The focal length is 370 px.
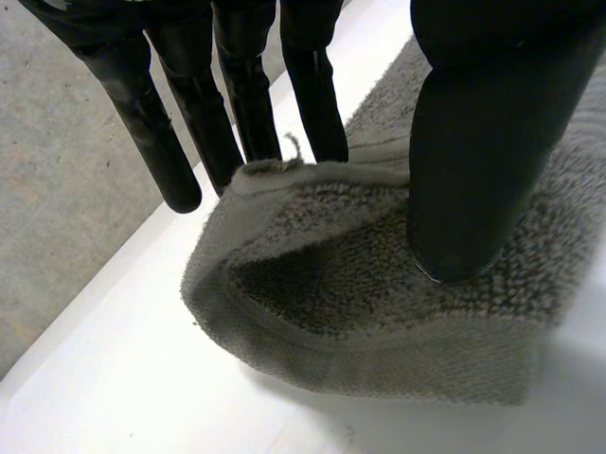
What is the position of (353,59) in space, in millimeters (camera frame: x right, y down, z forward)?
(68, -235, 507)

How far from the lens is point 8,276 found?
0.533 metres

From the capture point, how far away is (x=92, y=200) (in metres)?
0.573

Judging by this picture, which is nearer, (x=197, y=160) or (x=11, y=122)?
(x=11, y=122)

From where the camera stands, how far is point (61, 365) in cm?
42.1

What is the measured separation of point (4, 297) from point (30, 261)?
0.061 m

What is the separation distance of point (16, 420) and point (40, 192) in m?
0.305

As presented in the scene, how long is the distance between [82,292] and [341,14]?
68.6 centimetres

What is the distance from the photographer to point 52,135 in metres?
0.536

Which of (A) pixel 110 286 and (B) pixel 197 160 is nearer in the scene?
(A) pixel 110 286

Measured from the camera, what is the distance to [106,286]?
20.38 inches

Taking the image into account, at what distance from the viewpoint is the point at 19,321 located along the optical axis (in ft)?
1.798

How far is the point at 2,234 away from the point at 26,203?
0.171 feet

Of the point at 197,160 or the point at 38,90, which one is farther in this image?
the point at 197,160

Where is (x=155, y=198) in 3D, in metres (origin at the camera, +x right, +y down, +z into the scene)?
(-0.247, -0.054, 0.620)

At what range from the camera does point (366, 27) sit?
571 millimetres

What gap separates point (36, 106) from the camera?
52.1 cm

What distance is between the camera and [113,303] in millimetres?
449

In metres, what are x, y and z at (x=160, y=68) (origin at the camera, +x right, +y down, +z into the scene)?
(-0.228, -0.258, 0.588)

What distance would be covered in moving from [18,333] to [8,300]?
0.175ft

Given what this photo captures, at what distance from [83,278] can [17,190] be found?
0.157 metres
